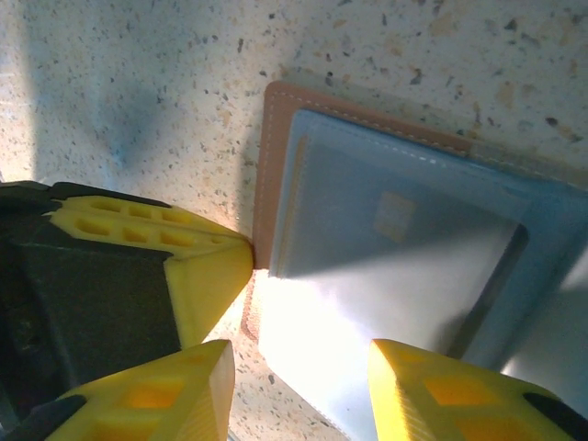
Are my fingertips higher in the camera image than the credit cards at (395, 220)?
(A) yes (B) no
(B) no

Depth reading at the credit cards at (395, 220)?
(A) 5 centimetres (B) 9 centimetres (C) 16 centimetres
(B) 9 centimetres

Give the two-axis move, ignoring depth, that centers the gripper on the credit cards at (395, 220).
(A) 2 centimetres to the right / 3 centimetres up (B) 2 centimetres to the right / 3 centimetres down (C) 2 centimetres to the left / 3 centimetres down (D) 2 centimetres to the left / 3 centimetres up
(A) 2 centimetres to the right / 3 centimetres up

